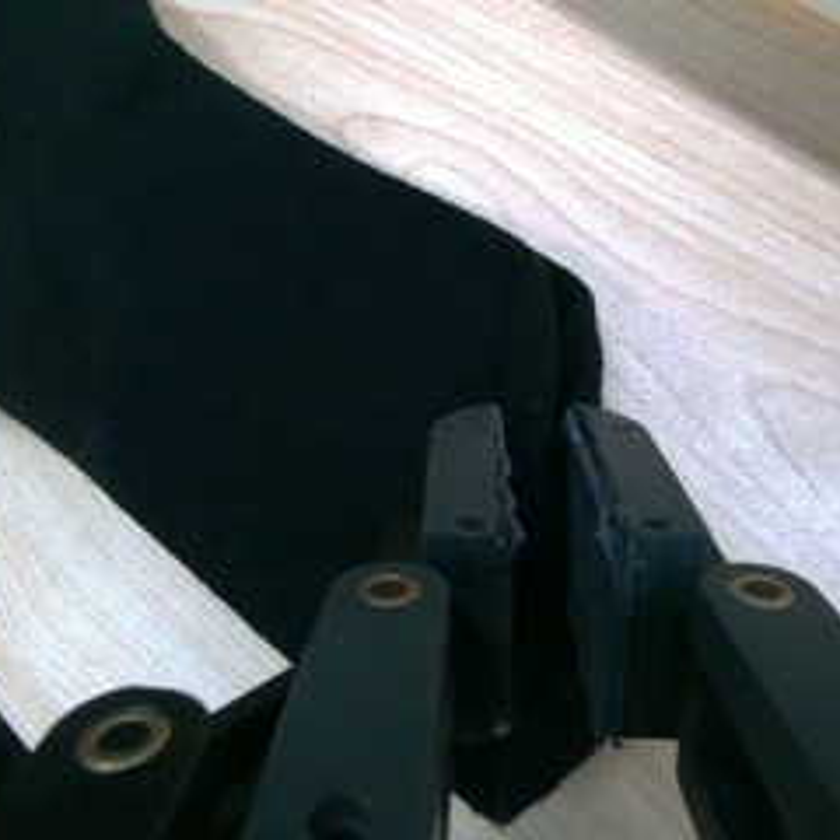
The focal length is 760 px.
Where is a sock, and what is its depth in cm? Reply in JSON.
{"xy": [138, 271], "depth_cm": 15.4}
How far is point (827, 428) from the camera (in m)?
0.126
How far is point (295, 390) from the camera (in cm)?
13.7
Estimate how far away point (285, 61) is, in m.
0.163
